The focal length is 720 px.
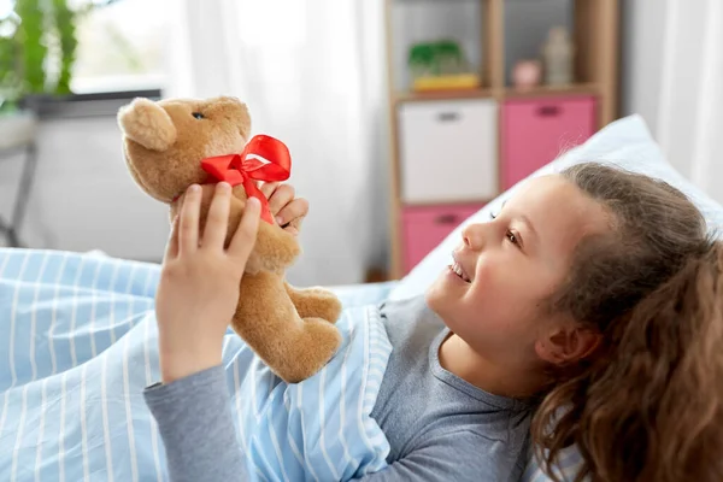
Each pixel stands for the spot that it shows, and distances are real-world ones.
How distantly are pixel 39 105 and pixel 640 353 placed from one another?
2561 millimetres

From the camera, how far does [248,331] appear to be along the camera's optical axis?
0.76m

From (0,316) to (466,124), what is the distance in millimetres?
1602

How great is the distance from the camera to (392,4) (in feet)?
8.18

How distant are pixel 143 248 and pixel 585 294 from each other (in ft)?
7.44

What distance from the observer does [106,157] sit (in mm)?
2678

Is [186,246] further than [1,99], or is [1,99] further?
[1,99]

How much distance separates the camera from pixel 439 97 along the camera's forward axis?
2301mm

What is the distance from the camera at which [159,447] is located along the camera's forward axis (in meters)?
0.84

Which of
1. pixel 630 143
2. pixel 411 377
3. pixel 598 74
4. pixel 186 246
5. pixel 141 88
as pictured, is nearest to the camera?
pixel 186 246

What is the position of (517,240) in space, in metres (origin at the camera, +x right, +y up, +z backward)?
(0.18, 0.00, -0.83)

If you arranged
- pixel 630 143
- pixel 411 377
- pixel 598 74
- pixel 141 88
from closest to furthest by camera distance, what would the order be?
pixel 411 377 → pixel 630 143 → pixel 598 74 → pixel 141 88

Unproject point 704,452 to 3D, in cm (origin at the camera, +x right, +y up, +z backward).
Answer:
(31, -19, -66)

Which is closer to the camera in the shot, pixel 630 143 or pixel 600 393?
pixel 600 393

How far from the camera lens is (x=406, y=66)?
274 centimetres

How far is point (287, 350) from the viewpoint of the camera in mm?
807

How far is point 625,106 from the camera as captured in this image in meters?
2.47

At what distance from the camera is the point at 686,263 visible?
768 mm

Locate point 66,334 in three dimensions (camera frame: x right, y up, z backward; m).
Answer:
(-0.42, -0.13, -1.04)

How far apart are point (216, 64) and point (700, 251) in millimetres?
1874

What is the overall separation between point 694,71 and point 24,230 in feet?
7.59

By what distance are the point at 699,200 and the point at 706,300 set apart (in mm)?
419
